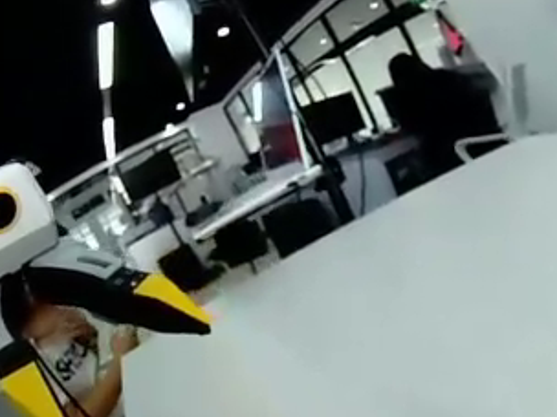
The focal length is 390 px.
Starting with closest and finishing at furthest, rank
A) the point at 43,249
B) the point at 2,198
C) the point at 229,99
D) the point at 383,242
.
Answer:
the point at 2,198 < the point at 43,249 < the point at 383,242 < the point at 229,99

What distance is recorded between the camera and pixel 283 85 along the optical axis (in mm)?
706

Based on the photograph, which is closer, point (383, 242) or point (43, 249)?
point (43, 249)

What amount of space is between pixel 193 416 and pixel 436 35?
3.643 meters

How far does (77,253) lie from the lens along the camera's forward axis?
0.225m

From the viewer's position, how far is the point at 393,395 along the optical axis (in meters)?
0.228

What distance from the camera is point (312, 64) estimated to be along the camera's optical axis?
452.7 centimetres

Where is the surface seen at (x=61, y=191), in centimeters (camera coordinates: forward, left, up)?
(451.0, 277.9, 38.8)

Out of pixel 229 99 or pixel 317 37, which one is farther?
pixel 229 99

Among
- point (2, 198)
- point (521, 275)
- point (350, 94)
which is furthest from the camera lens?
point (350, 94)

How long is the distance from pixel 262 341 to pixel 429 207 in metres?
0.393

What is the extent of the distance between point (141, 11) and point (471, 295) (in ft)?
11.024

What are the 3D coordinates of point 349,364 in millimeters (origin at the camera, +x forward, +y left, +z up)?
(286, -57, -122)

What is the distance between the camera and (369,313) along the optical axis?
1.174 ft

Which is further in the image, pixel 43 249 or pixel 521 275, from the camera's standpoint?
pixel 521 275

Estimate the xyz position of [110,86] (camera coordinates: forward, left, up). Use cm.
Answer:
(351.6, 161.4, 131.4)

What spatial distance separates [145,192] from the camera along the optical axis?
360.2cm

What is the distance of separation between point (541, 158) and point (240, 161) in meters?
4.647

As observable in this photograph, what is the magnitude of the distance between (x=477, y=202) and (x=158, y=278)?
1.721 feet

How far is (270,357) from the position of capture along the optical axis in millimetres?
350

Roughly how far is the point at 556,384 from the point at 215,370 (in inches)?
12.46

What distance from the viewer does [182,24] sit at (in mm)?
642

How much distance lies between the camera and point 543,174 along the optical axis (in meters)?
0.573
